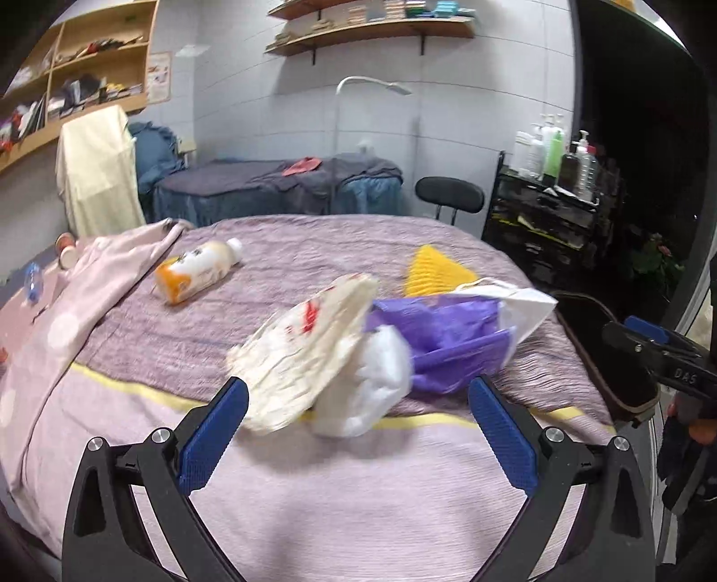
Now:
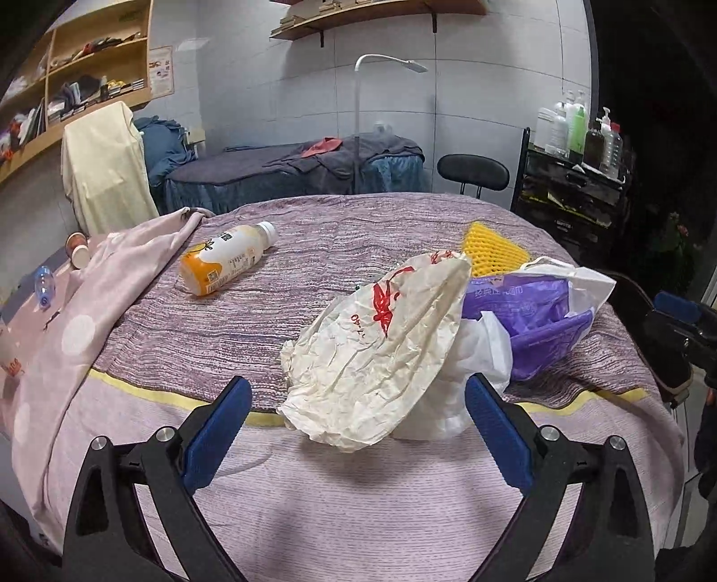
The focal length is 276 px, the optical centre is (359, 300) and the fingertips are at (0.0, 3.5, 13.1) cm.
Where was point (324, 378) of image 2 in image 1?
[253, 376]
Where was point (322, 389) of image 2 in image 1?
[250, 385]
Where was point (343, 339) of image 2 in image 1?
[276, 346]
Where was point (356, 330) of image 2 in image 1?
[288, 338]
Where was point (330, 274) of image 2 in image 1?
[284, 290]
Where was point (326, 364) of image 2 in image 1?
[257, 365]
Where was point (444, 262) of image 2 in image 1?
[351, 282]
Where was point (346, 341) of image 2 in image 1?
[278, 347]
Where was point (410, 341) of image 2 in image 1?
[318, 348]
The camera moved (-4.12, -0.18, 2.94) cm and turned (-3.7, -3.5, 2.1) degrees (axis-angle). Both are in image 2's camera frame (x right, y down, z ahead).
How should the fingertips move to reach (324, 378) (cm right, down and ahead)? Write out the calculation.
In image 1: (253, 376)
Lens distortion: too large to triangulate
Depth by eye: about 15.5 cm
Right of the camera: about -2.1 cm
Down from the camera: about 4.6 cm
From the fingertips = (right, down, depth) - fingertips = (-2.1, 4.6, 15.5) - (0.0, 3.5, 13.1) = (-2.1, 1.1, 2.4) cm
Would the fingertips close on that exact spot? no
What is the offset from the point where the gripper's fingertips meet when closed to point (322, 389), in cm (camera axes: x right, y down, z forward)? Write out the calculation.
In image 1: (250, 385)
Lens distortion: too large to triangulate
Depth by eye: about 14.9 cm
Right of the camera: about -2.1 cm
Down from the camera: about 5.0 cm
From the fingertips = (right, down, depth) - fingertips = (-2.1, 5.0, 14.9) - (0.0, 3.5, 13.1) = (-2.1, 1.5, 1.8) cm
Would the fingertips close on that exact spot? no
